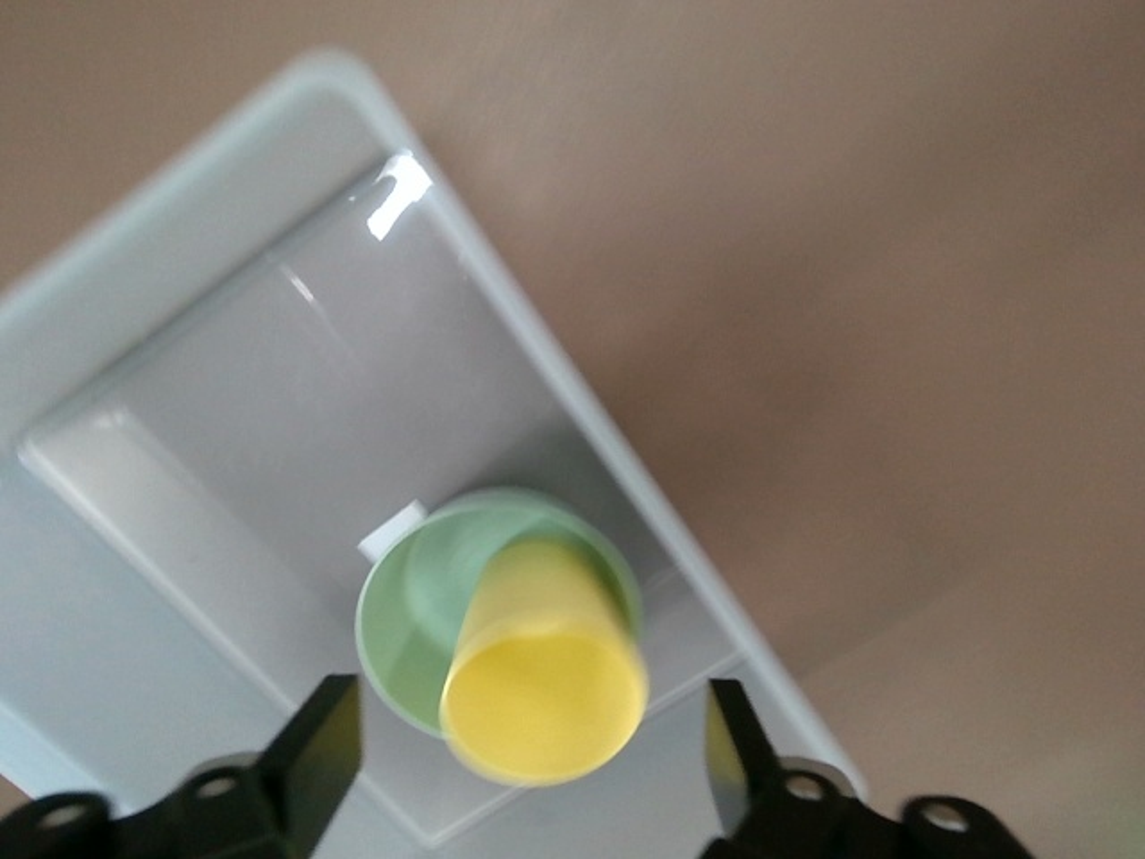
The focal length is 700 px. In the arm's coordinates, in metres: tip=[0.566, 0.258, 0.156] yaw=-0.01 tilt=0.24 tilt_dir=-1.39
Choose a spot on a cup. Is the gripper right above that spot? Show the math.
Cup: pixel (548, 689)
Going straight down, the gripper lands at: (537, 458)
Offset right in the image ≈ 0.003 m
Offset up in the image ≈ -0.062 m
Image right, in the arm's axes = (cos(yaw), sin(yaw)) = (cos(-0.01), sin(-0.01)) = (1.000, -0.010)
Image up, in the arm's axes = (-sin(yaw), cos(yaw)) = (0.010, 1.000)
Move = offset right · image right + offset up · image up = 0.003 · (1.000, -0.010) + (-0.062) · (0.010, 1.000) = (0.002, -0.062) m
Goal = tip + move = (0.566, 0.258) + (0.002, -0.062) = (0.568, 0.196) m
Length of the move = √(0.002² + (-0.062)²) = 0.062 m
Lined up (within 0.02 m)? 0.062 ≥ 0.02, so no
